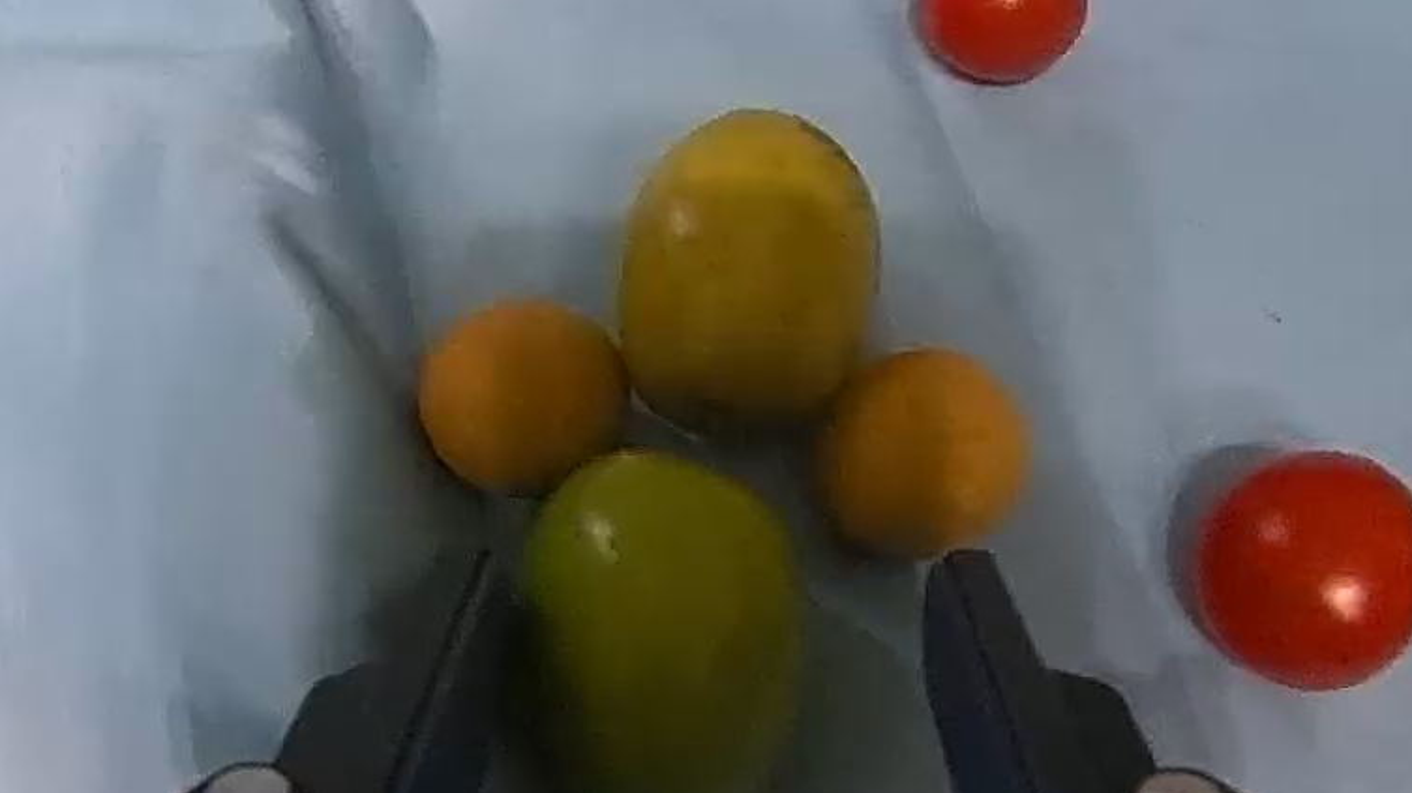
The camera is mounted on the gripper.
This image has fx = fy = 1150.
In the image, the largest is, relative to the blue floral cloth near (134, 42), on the right.
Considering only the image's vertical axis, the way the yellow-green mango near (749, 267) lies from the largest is up.
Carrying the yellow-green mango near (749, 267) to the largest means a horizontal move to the right in the frame.
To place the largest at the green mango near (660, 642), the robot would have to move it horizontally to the left in the image.
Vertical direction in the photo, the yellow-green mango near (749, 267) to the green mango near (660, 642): down.
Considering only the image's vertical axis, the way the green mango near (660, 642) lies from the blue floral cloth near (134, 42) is down.
